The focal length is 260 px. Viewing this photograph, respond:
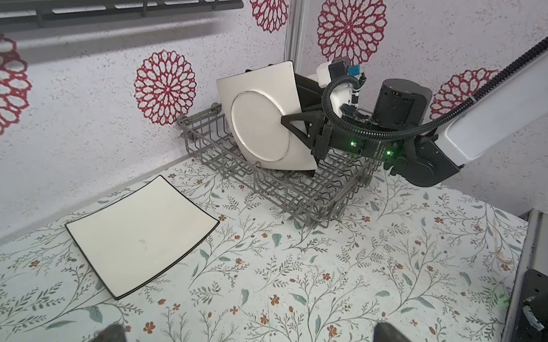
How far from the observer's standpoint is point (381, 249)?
52.3 cm

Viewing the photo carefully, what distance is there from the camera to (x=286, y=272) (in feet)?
1.51

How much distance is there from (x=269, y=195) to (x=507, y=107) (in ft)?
1.38

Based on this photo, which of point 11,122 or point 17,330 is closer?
point 17,330

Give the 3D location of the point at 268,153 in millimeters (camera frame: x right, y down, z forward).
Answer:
(-17, -36, 582)

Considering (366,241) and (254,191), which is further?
(254,191)

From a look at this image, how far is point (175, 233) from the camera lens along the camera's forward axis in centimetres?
50.0

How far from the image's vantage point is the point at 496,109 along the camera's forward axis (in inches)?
13.49

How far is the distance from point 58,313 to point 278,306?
1.130ft

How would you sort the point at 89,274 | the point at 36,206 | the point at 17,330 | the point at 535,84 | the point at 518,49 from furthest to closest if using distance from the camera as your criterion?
the point at 518,49, the point at 36,206, the point at 89,274, the point at 17,330, the point at 535,84

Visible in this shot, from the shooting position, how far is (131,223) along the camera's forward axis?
49.9 cm

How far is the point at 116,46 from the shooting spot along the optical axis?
52.4 centimetres

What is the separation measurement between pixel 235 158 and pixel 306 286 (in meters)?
0.39

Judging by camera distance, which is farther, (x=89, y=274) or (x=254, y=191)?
(x=254, y=191)

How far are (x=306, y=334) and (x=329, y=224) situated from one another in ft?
0.73

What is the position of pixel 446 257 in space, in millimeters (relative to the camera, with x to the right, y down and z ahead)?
(332, 158, 522)

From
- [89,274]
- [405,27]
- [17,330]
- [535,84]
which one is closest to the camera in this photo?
[535,84]

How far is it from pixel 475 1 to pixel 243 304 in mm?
740

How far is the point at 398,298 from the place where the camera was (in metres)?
0.44

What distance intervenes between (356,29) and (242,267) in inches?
27.10

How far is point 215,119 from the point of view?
0.79 metres

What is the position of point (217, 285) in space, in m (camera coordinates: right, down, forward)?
(-0.098, 0.185, 0.427)

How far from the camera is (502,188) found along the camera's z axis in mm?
687
